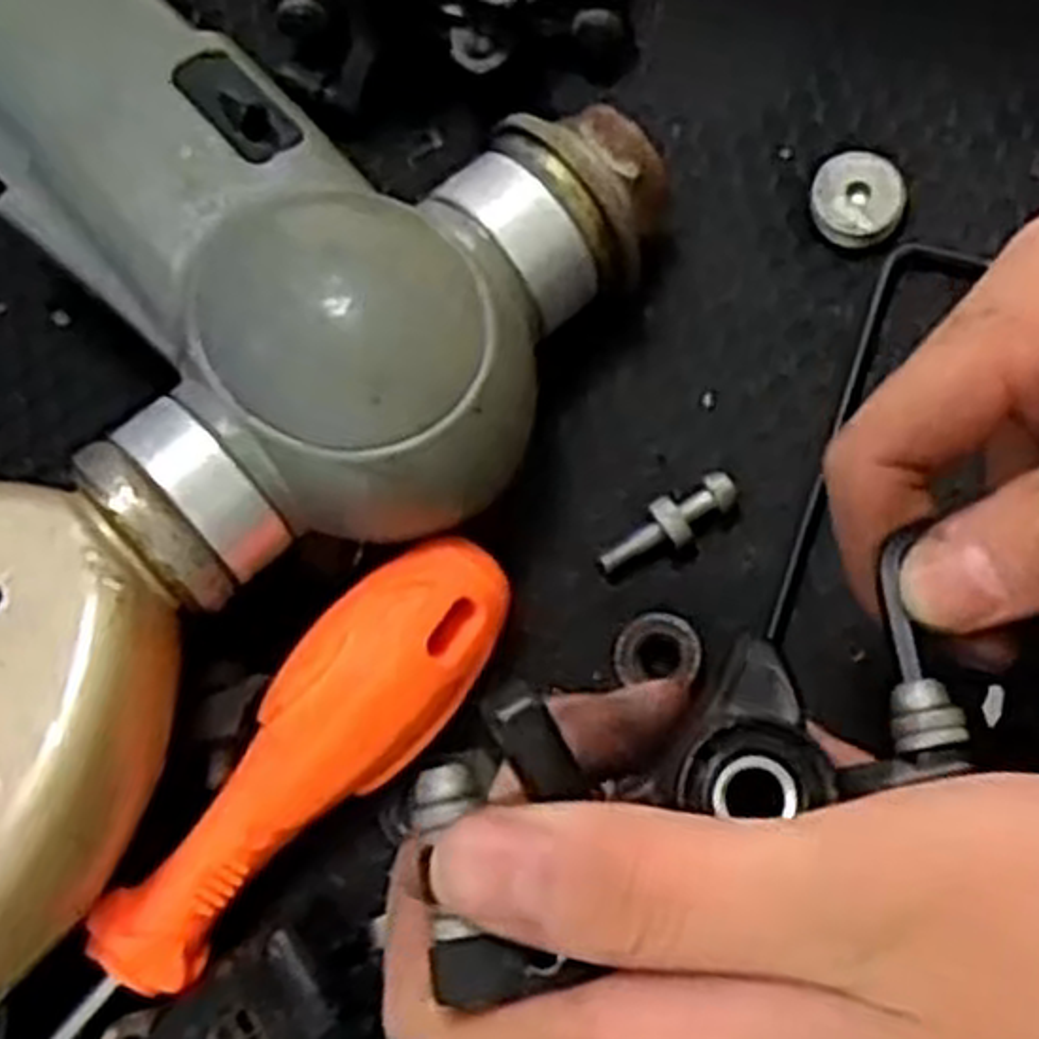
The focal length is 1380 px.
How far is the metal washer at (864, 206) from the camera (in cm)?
31.9
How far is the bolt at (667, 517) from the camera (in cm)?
30.1
